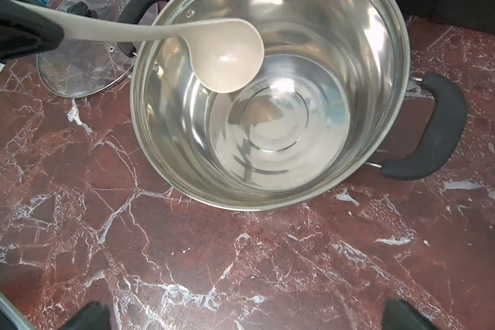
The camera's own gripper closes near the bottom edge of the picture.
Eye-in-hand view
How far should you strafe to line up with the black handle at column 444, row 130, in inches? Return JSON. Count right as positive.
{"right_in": 5.5}
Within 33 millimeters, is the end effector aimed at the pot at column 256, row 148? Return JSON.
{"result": false}
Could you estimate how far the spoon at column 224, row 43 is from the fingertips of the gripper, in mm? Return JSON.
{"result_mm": 283}
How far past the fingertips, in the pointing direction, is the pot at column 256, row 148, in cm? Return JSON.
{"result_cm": 27.0}
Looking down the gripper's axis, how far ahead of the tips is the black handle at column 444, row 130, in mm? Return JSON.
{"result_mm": 127}
